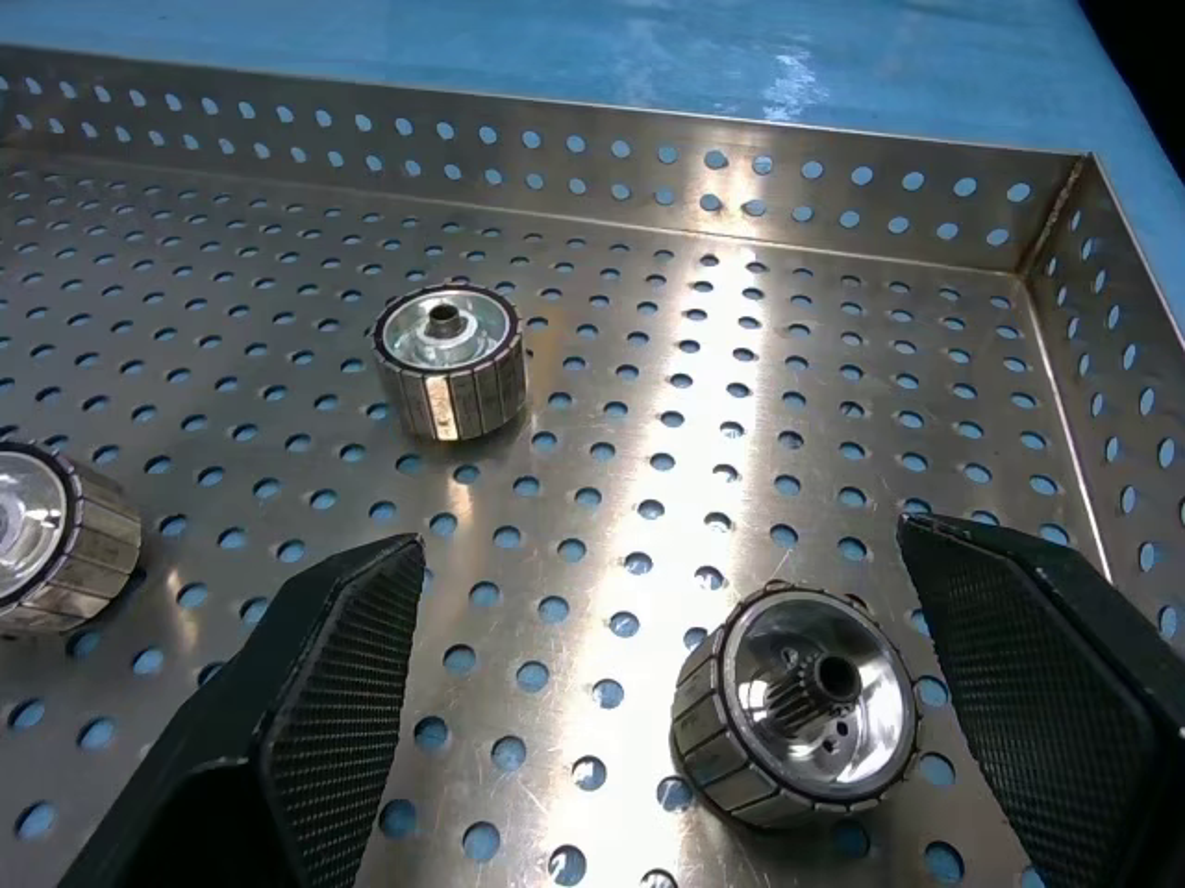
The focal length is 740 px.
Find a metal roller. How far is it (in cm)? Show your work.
Pixel: (447, 341)
Edges: (437, 287), (467, 438)
Size in pixels = √((467 − 437)² + (438 − 287)²) = 154 px
True size ≈ 4.0 cm
Depth = focal length × true size ÷ size in pixels = 740 × 4.0 ÷ 154 = 19.2 cm
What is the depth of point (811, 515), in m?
0.185
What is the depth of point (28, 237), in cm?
25.9
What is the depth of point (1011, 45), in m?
0.344
